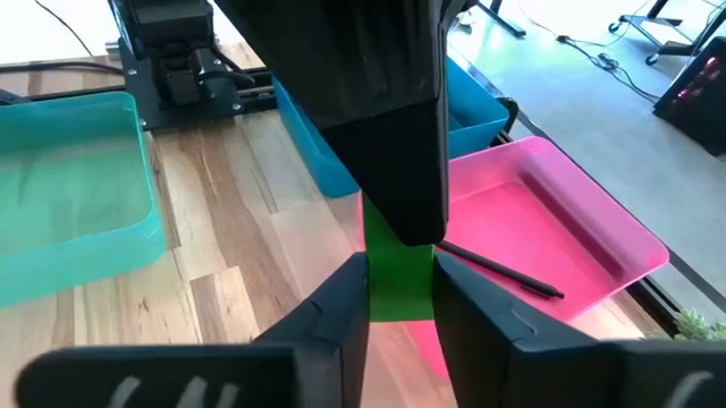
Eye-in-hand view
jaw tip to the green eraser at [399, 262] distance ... 0.008 m.
